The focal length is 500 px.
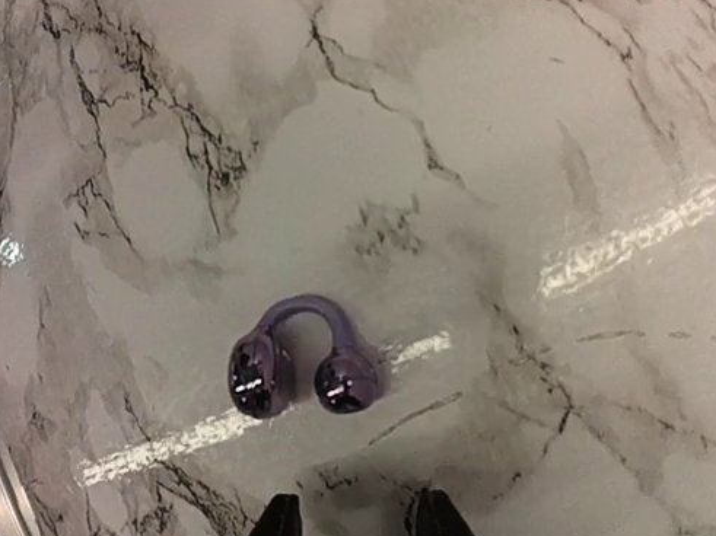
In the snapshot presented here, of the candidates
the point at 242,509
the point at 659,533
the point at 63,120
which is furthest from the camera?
the point at 63,120

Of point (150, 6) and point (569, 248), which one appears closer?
point (569, 248)

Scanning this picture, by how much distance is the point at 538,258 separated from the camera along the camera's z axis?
0.313ft

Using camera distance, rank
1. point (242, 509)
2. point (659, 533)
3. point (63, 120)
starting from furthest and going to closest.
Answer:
point (63, 120) → point (242, 509) → point (659, 533)

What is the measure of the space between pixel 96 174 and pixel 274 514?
10.2 cm

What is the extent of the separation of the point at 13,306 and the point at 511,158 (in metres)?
0.151

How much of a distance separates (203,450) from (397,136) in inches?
3.41

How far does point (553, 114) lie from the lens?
0.315ft

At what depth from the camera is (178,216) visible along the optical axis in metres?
0.118

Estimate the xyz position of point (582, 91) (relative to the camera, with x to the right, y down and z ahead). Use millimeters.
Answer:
(47, -37, 94)

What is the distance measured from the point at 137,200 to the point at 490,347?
9.4 cm

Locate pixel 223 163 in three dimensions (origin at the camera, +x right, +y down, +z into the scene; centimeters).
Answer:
(-3.2, -2.5, 11.6)

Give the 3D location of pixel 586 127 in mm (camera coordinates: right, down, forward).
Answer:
(47, -29, 94)

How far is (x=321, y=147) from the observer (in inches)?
4.30

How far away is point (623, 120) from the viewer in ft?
0.301

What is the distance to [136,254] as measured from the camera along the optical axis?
121 mm

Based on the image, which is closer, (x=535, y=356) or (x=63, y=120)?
(x=535, y=356)

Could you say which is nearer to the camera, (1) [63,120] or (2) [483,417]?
(2) [483,417]

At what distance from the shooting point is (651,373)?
0.288 ft

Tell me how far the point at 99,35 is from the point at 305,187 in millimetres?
91

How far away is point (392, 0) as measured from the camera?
10.7 centimetres

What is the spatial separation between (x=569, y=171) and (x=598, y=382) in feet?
0.141

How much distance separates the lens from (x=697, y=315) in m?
0.086
